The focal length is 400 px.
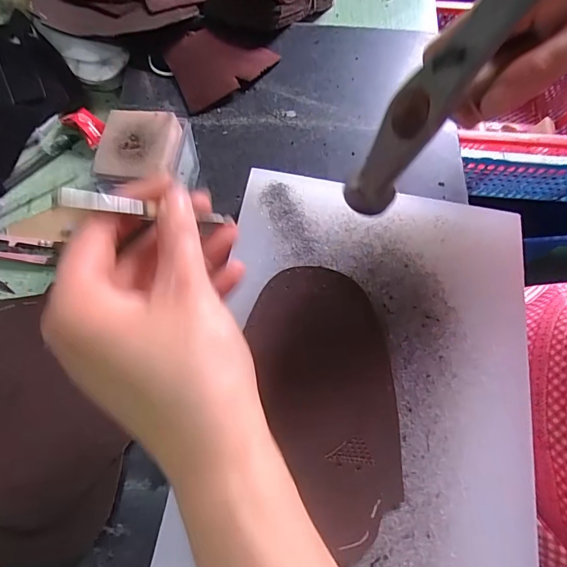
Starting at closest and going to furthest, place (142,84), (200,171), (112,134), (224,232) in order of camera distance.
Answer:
(224,232) < (112,134) < (200,171) < (142,84)

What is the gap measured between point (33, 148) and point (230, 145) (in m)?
0.18

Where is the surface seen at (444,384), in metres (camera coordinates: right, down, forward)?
(0.098, 0.061, 0.242)

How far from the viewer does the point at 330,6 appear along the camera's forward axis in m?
0.43

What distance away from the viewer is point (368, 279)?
26.5 cm

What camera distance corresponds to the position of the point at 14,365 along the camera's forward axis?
9.89 inches

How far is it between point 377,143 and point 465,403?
6.30 inches

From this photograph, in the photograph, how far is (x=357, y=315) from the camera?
0.834 ft

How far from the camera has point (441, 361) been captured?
247 mm

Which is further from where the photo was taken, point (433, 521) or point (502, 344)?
point (502, 344)

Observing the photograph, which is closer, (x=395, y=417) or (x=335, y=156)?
(x=395, y=417)

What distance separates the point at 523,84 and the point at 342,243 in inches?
5.12

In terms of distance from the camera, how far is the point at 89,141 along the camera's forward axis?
34.8cm

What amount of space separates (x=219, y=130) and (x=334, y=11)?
0.22 meters

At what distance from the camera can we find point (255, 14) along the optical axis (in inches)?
14.32

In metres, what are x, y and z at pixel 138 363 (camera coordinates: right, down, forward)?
(-0.049, 0.027, 0.134)

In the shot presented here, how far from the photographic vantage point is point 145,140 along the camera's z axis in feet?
0.86

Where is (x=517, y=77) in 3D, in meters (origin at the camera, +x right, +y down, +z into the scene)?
(0.111, -0.098, 0.190)

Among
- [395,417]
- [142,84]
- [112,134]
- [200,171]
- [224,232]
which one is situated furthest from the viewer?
[142,84]

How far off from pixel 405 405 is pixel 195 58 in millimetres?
337

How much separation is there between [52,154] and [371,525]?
0.37 meters

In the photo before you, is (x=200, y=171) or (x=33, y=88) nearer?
(x=200, y=171)

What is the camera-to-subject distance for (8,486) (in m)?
0.23
